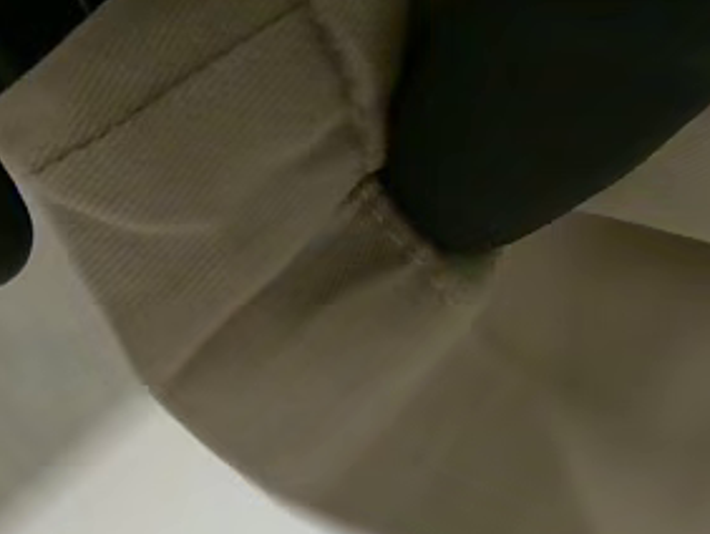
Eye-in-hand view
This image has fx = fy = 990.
> Depth estimate for the spot at pixel (94, 482), please.
1) 601 mm
2) 321 mm
3) 92 mm
4) 172 mm
1
> I'd like the distance from the camera to the spot at pixel (207, 505).
1) 508 mm
2) 247 mm
1
> Depth of the spot at pixel (71, 313) from the viewer?
1) 663 mm
2) 330 mm
1
> i need the depth for the spot at pixel (61, 328)
1) 1137 mm
2) 659 mm
3) 1962 mm
2
> So how far away from us is the spot at pixel (81, 482) in this picture?
1) 611 mm
2) 283 mm
3) 2842 mm
4) 1318 mm
1
> How far is the spot at pixel (99, 431) to the spot at pixel (207, 505)?
1) 109 mm
2) 188 mm
2
> From the camera, how far is the spot at pixel (23, 409)?
1) 1146 mm
2) 648 mm
2
